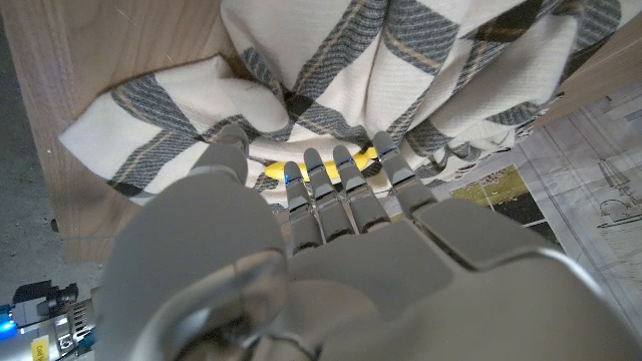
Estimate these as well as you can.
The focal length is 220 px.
[INFO] viewer distance to the scarf at (331, 60): 216 millimetres
[INFO] direct distance the surface at (96, 126)–the scarf at (331, 60): 232 millimetres
[INFO] the surface at (275, 53) camera range: 194 millimetres
